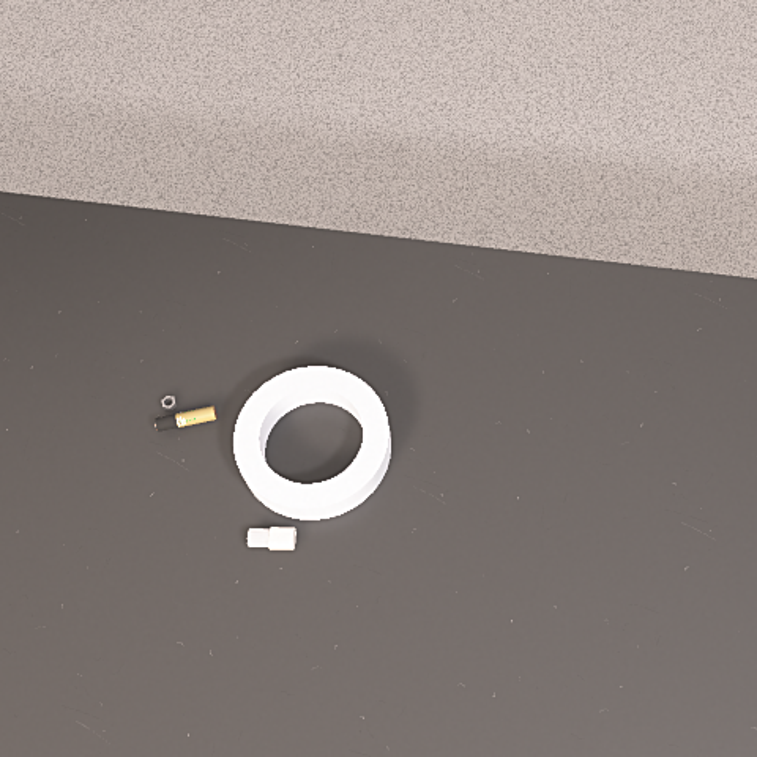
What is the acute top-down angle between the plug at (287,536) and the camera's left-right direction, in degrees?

4

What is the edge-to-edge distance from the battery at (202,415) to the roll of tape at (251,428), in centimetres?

2.3

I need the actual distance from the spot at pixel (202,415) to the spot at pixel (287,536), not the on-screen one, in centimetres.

11.9

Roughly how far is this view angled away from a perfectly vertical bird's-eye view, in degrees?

27

